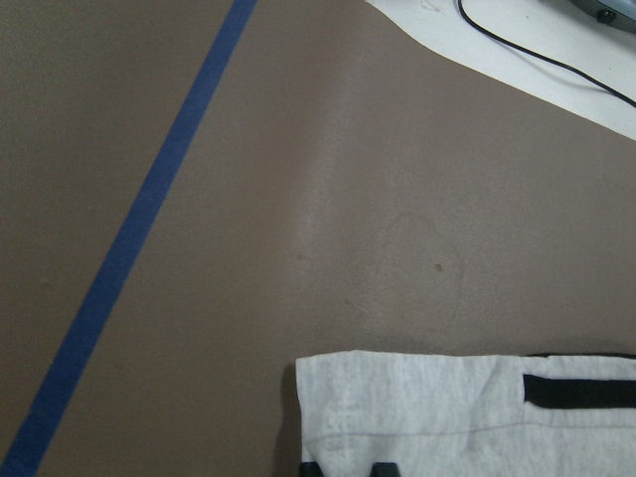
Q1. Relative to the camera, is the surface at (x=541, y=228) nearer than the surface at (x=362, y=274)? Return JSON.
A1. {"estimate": false}

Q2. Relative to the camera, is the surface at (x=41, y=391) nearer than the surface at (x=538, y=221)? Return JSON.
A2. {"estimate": true}

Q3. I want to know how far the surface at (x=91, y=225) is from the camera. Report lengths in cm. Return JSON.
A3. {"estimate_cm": 17.0}

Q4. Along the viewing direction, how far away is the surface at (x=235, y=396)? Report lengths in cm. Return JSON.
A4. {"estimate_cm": 16.2}

